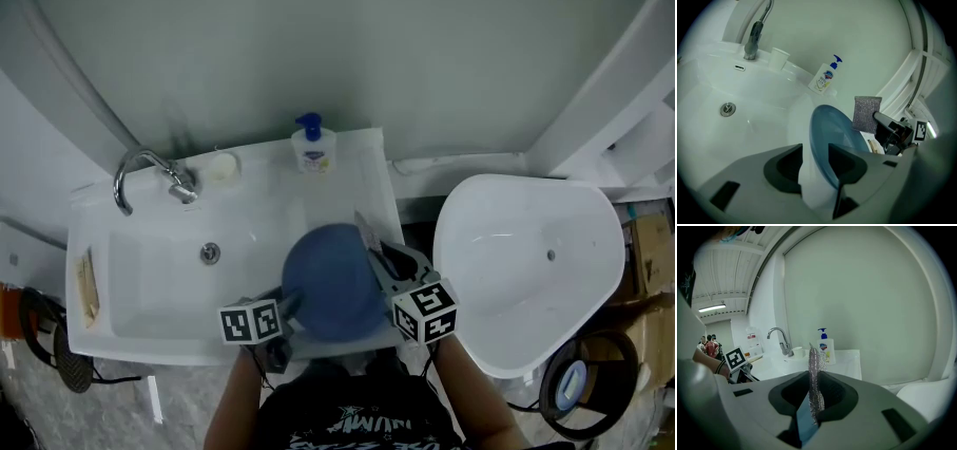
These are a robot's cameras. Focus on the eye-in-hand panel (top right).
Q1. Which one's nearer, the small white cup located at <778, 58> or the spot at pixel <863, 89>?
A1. the small white cup located at <778, 58>

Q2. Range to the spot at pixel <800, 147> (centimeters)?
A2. around 8.5 cm

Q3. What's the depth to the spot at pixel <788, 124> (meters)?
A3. around 0.252 m

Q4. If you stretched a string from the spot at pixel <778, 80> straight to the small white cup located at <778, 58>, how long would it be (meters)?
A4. around 0.081 m

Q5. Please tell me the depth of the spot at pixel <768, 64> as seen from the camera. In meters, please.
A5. around 0.186 m

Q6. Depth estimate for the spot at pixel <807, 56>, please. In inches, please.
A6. around 13.9 in

